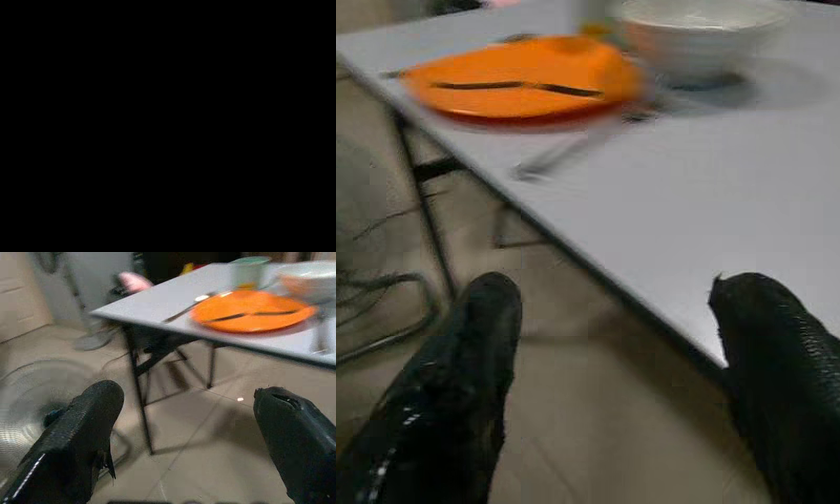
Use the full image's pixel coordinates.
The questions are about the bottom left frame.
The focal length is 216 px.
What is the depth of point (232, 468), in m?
0.896
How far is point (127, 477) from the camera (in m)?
0.918
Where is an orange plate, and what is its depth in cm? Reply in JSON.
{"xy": [252, 310], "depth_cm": 45.7}
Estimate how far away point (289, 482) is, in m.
0.072
